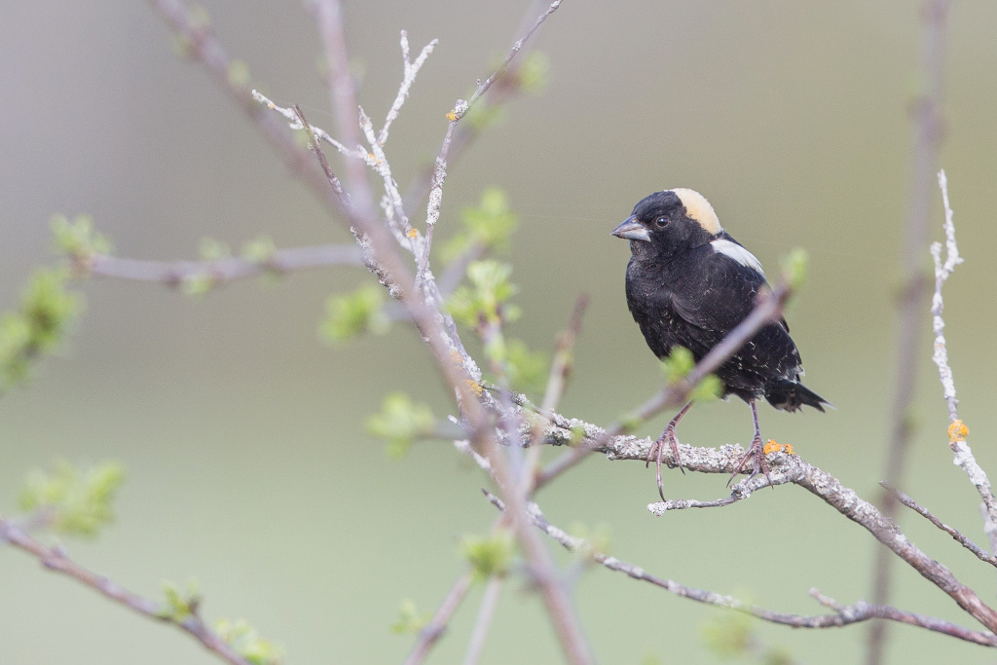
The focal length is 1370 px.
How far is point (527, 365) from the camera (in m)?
0.588
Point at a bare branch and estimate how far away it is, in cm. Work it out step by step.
Pixel: (219, 266)
Endpoints: (80, 268), (361, 258)
Apparent size = sqrt((361 - 80)^2 + (268 - 258)^2) = 281 px
Physical size ≈ 12.0 cm
Depth = focal length * physical size / apparent size = 1370 * 12.0 / 281 = 58.5 cm
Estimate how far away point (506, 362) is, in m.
0.589
